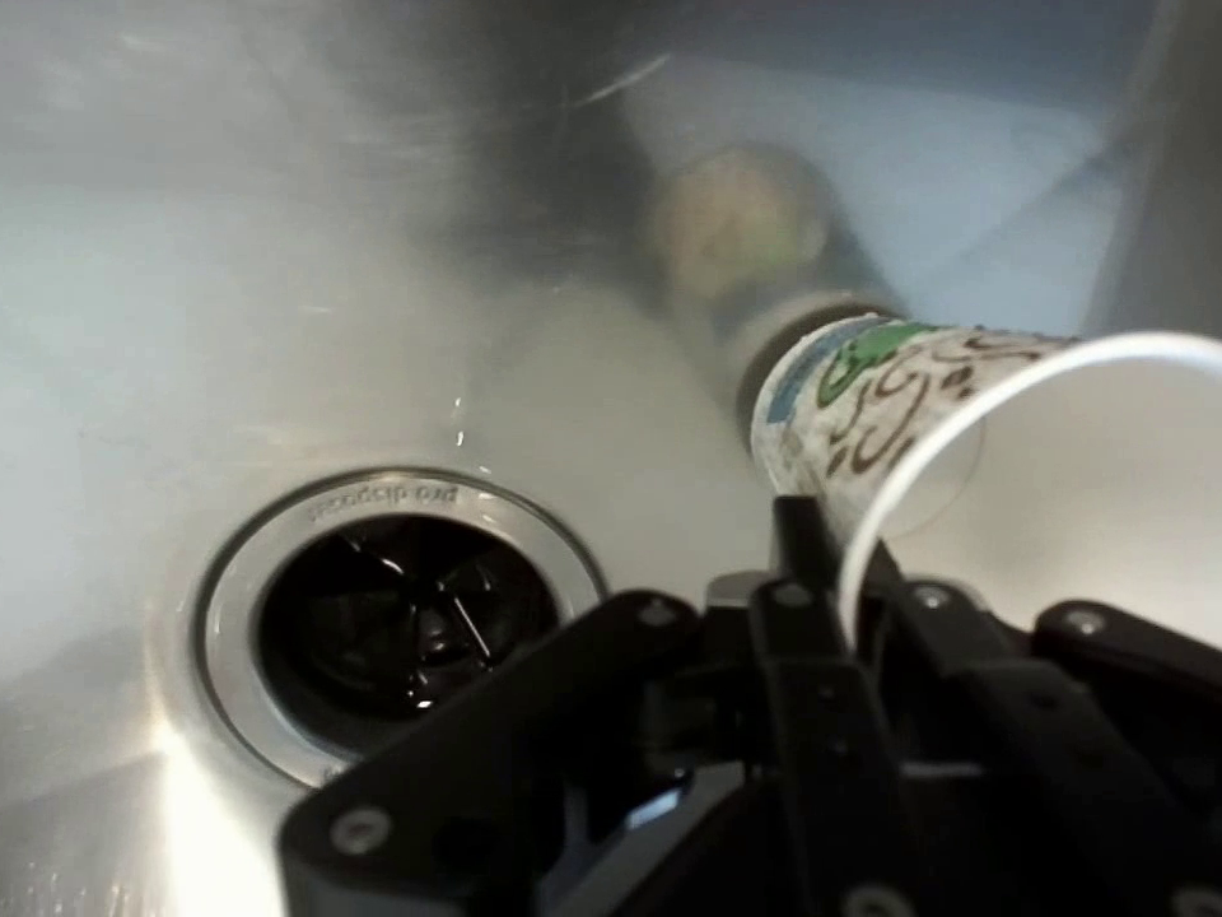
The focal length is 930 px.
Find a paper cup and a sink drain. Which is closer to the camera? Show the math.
Paper cup: at (1123, 469), depth ≈ 18.2 cm
Sink drain: at (387, 583), depth ≈ 29.6 cm
Compare the depths: 18.2 < 29.6
Closer: paper cup
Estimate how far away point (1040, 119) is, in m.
0.23
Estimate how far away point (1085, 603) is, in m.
0.12
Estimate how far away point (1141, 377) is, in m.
0.16
